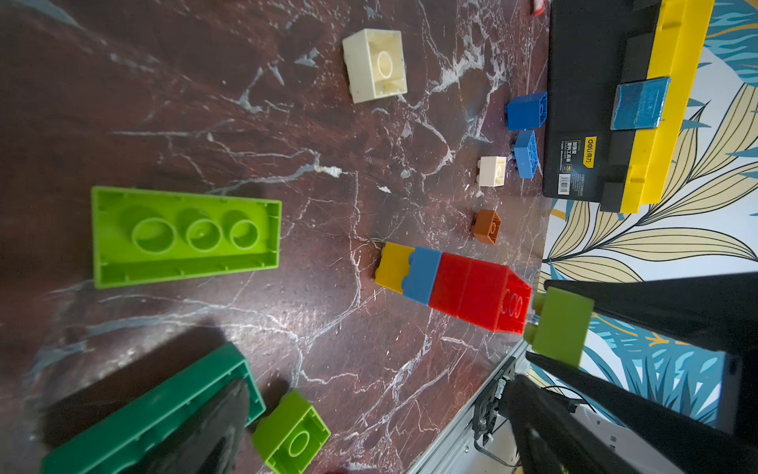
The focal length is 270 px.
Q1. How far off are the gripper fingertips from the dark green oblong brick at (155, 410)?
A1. 9 cm

